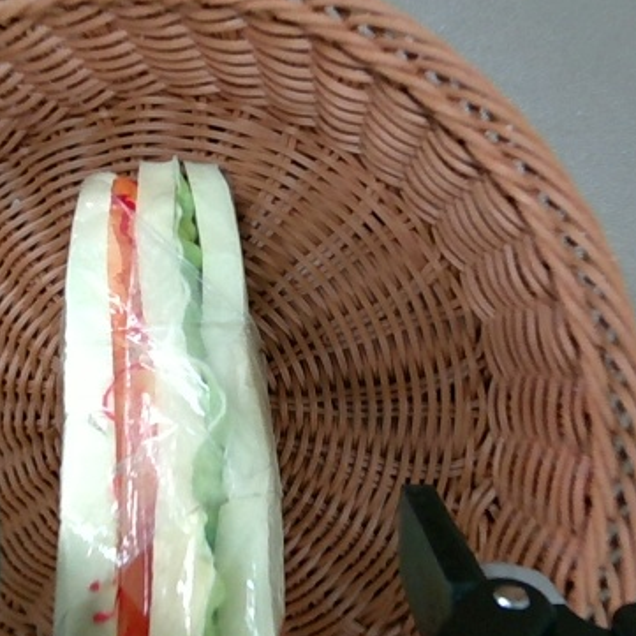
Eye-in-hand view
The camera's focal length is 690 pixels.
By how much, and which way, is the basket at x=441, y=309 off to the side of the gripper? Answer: 0.078 meters to the right to line up with the basket at x=441, y=309.
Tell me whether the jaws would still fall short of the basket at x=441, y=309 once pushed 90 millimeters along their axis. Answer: nope
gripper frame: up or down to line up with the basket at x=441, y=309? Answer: For pointing at the basket at x=441, y=309, the required vertical shift in gripper coordinates is up.
